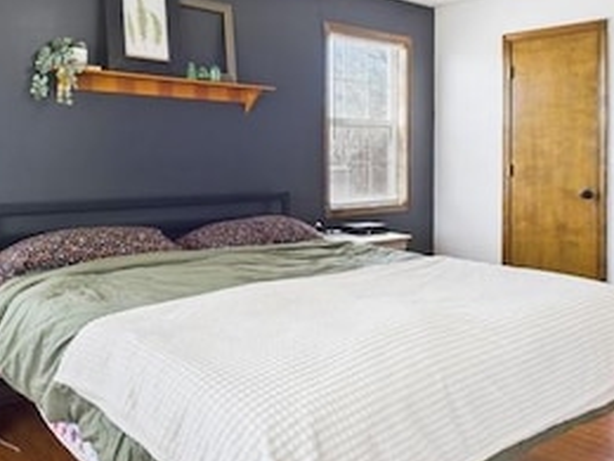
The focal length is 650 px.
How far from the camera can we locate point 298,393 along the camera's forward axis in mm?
1586

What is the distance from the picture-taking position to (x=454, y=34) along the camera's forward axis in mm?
5421

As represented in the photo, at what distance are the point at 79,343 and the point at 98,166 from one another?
1.70 meters

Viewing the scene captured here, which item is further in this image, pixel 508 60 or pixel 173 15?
pixel 508 60

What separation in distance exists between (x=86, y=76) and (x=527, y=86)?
333 cm

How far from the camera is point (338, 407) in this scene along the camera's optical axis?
159 centimetres

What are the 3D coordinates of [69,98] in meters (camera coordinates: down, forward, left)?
(-0.72, 3.30, 1.28)

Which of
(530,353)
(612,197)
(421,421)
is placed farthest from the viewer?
(612,197)

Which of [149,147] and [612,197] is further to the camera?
[612,197]

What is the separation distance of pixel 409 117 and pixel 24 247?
345 centimetres

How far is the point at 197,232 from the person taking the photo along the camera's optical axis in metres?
3.74

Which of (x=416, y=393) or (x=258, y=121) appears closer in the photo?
(x=416, y=393)

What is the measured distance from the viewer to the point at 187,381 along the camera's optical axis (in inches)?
66.2

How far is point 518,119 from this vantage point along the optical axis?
509 cm

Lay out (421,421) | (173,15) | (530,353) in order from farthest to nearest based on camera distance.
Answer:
(173,15) → (530,353) → (421,421)

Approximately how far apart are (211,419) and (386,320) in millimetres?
746

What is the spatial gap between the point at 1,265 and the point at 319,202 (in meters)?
2.45

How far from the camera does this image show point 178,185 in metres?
3.91

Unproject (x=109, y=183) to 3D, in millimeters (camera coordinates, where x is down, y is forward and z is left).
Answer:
(-280, 3584, 1137)

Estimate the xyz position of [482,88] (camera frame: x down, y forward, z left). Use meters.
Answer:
(-1.17, 5.29, -1.39)

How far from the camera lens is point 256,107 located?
4296 mm

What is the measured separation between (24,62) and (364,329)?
2.29 meters

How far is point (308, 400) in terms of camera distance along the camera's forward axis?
1.57 metres
